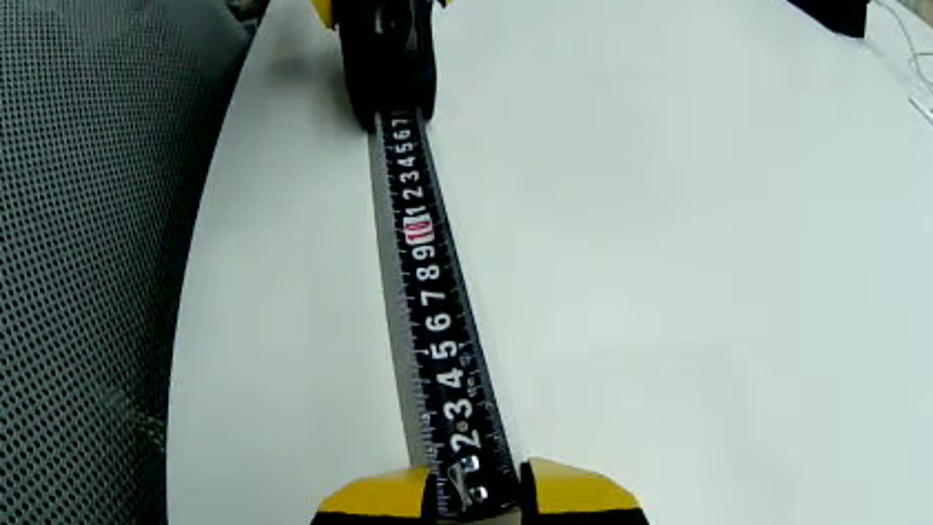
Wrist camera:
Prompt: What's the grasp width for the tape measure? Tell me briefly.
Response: Best guess: 2.7 centimetres.

